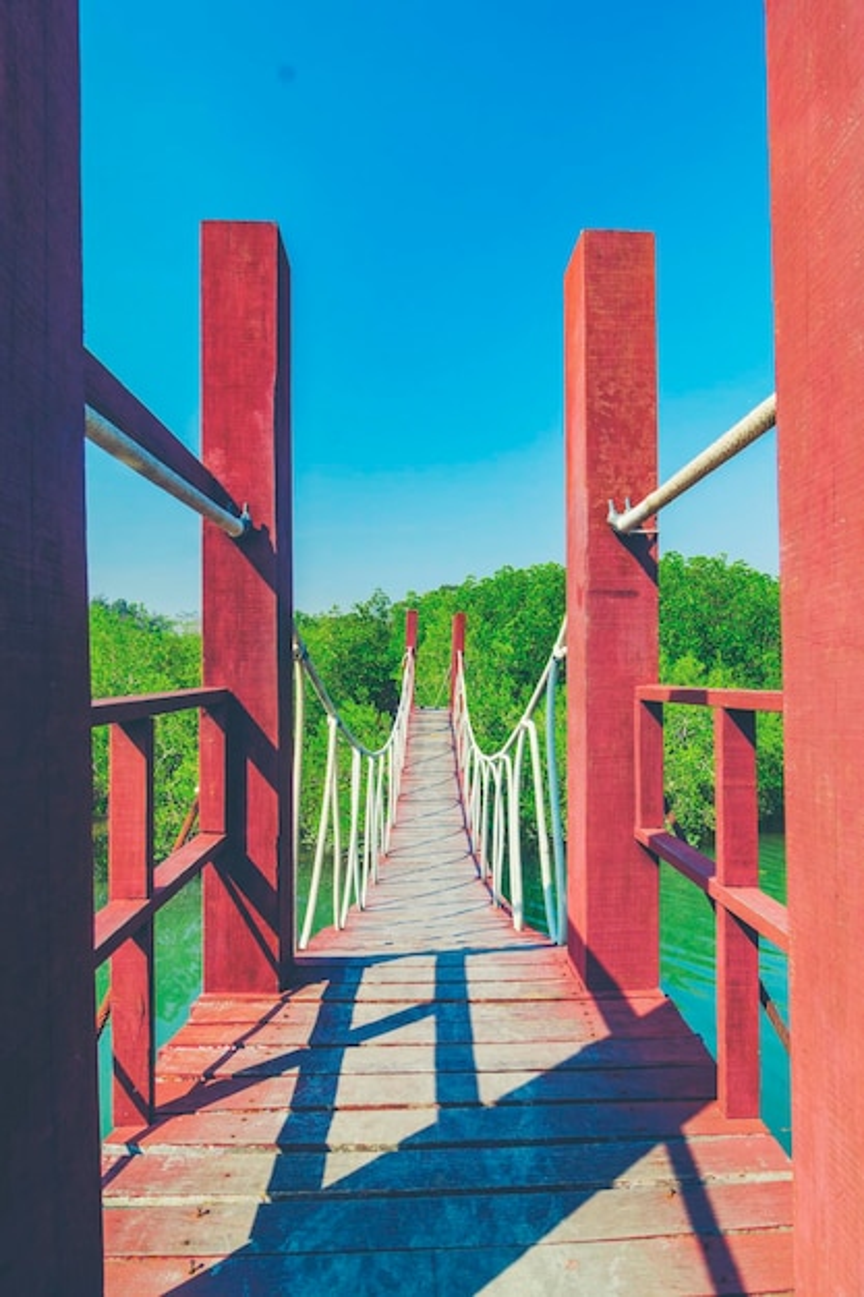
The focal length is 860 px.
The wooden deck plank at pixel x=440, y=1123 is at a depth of 2.2 m.
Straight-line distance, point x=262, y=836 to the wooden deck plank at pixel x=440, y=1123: 1.0 m.
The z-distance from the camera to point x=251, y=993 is 2.7 m.
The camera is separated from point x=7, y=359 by 1.5 m.
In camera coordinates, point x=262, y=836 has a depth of 2.7 m.
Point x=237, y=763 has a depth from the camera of 2.7 m.
